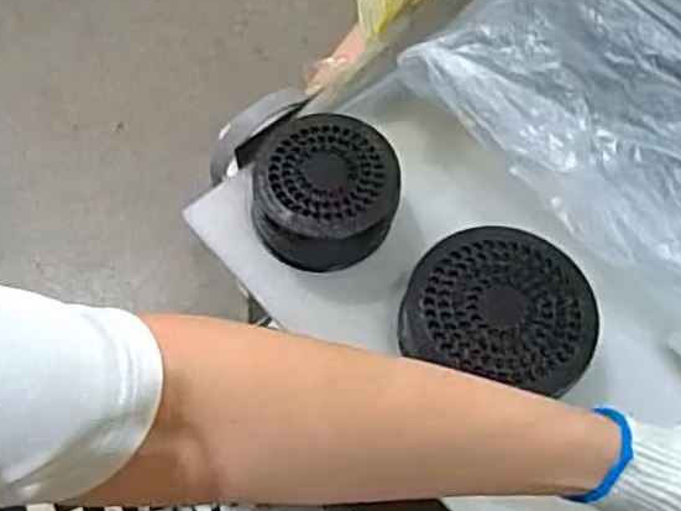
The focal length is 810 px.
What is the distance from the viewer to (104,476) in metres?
0.303

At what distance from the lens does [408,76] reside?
59.6cm

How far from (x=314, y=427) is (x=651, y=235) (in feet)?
0.991

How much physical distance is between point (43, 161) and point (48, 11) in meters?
0.307

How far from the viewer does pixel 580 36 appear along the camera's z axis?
570 mm

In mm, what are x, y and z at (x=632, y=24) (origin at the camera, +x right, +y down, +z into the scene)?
(204, -162, 577)

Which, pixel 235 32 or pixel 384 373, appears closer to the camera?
pixel 384 373

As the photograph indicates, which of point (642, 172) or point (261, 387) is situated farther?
point (642, 172)

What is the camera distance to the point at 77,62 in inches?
46.62

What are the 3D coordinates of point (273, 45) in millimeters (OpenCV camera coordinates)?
(-98, -308, 1184)

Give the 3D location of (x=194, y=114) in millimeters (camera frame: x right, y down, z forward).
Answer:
(-205, -198, 1128)

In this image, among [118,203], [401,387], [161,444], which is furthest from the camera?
[118,203]

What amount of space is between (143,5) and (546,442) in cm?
108.2

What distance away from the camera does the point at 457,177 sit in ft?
2.074

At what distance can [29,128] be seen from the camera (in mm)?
1118

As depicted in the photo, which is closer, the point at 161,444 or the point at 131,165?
the point at 161,444

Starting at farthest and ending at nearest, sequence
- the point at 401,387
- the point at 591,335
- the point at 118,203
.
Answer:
1. the point at 118,203
2. the point at 591,335
3. the point at 401,387

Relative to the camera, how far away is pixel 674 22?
57.4cm

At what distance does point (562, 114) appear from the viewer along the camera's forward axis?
54.1 cm

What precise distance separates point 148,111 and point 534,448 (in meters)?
0.890

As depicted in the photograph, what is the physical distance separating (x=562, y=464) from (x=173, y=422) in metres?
0.190

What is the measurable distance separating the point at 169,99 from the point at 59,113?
15.7cm

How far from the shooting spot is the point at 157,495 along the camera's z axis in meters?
0.321
